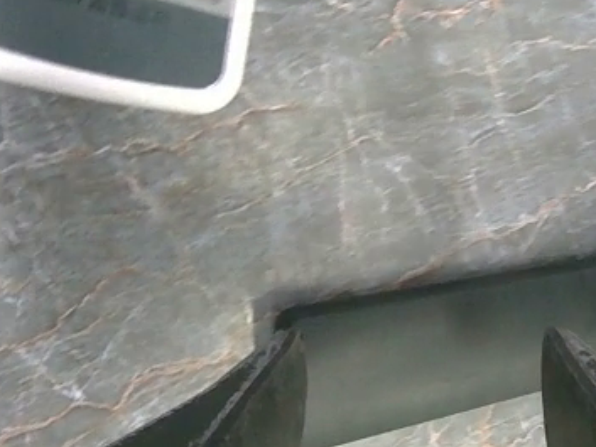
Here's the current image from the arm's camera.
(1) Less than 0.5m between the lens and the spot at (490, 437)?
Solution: yes
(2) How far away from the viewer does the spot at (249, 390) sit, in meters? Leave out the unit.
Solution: 0.110
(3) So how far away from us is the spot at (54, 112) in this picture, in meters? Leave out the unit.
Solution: 0.164
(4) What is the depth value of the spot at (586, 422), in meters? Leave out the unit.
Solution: 0.098
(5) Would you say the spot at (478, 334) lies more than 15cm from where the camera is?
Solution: yes
